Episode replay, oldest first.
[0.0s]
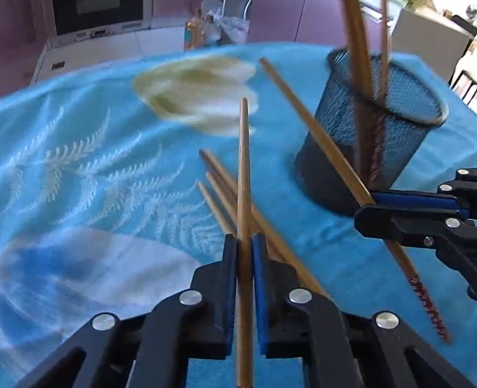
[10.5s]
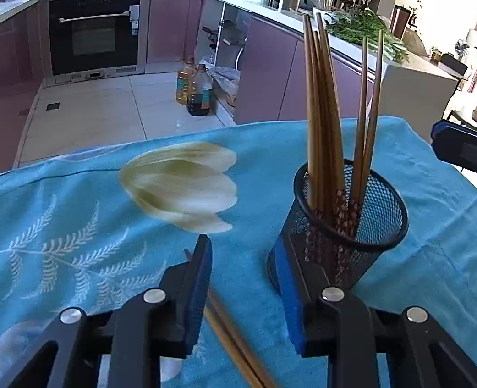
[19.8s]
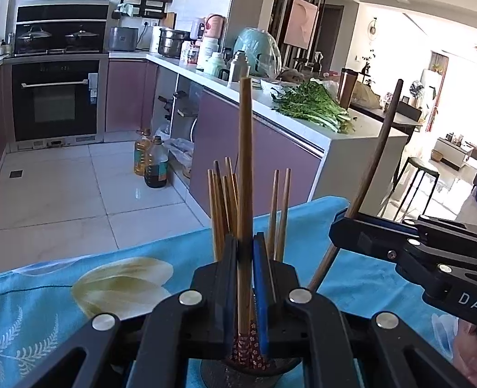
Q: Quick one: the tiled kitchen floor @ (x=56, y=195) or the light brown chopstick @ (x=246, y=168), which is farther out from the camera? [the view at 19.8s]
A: That would be the tiled kitchen floor.
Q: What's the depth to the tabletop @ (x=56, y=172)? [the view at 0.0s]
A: I'd say 18.0 cm.
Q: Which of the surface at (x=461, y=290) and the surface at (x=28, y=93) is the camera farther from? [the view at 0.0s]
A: The farther one is the surface at (x=28, y=93).
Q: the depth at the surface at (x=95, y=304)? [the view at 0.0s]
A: 13.7 cm, roughly.
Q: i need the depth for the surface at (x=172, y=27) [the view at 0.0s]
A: I'd estimate 207.5 cm.
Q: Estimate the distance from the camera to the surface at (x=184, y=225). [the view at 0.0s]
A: It's about 17.9 cm away.
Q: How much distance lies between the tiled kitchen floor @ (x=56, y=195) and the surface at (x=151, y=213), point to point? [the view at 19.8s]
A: Around 65.4 cm.
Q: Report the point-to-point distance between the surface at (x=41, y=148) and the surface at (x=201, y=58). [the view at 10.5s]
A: Roughly 129.9 cm.
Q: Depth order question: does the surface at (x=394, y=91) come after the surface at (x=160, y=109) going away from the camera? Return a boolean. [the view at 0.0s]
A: false
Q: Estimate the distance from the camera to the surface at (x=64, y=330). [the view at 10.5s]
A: About 6.1 cm.
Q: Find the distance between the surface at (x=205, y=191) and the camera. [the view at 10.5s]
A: Maybe 29.5 cm.
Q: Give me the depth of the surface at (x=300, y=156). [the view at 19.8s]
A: 88.4 cm, roughly.
